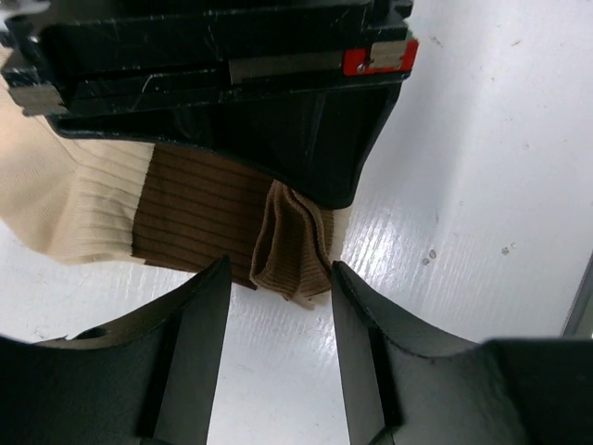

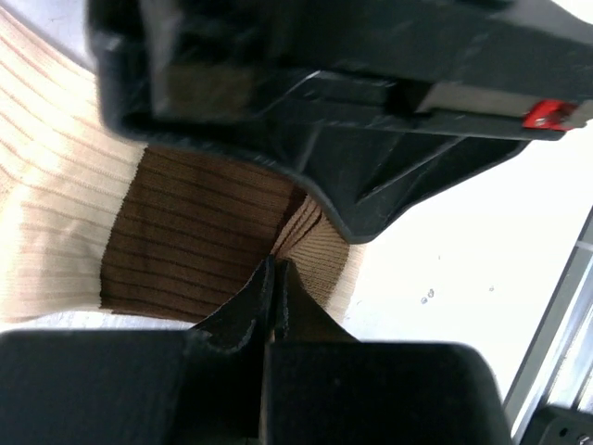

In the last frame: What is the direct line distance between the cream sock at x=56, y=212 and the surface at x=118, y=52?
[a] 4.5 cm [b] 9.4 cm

b

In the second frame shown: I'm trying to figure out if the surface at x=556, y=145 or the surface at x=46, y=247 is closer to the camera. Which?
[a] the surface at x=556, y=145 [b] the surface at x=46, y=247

b

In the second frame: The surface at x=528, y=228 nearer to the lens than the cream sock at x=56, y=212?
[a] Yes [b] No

b

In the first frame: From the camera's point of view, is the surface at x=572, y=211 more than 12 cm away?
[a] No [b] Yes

b

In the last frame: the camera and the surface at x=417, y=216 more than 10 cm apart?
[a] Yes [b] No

a

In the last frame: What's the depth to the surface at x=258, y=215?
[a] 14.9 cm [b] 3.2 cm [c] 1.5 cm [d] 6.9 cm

a

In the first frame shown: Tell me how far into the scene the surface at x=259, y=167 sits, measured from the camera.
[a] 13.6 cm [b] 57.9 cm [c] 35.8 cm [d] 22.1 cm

a

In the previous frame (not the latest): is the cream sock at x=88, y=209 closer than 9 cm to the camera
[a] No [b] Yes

a

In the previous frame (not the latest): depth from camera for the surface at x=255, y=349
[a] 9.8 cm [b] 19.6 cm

b

